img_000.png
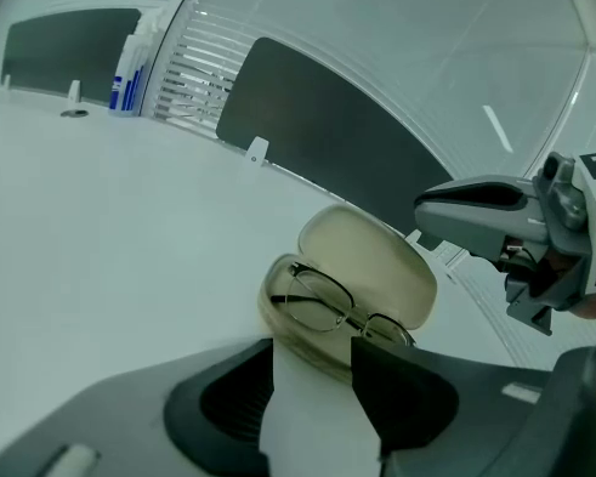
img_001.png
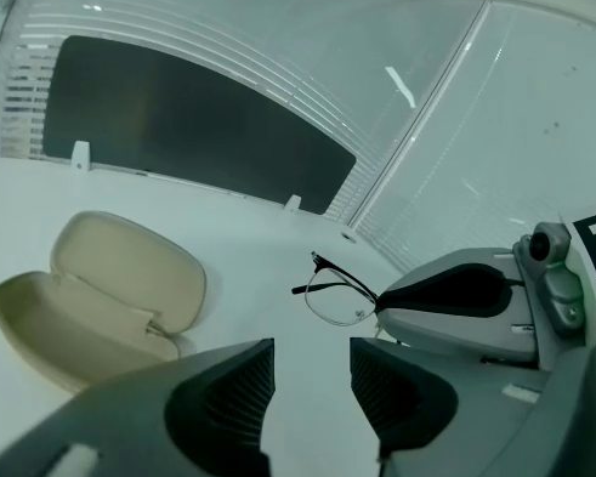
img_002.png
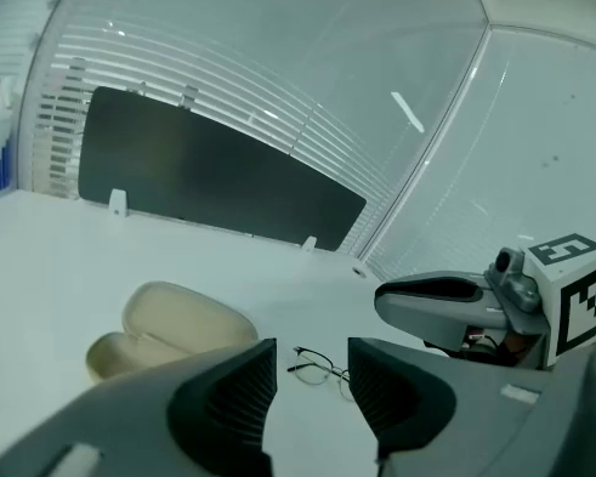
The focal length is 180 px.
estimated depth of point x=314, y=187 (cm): 53.7
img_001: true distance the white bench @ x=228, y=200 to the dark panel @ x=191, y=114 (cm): 21.0
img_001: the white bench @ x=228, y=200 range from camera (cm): 43.6
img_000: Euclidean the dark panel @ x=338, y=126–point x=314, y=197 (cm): 17.3
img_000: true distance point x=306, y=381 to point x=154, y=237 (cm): 17.6
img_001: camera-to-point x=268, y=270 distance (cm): 29.7
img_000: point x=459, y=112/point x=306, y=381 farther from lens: point x=459, y=112
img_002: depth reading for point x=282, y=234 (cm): 57.9
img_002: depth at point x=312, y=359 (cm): 27.2
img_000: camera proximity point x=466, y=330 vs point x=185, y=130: point x=466, y=330
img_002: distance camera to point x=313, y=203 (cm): 56.5
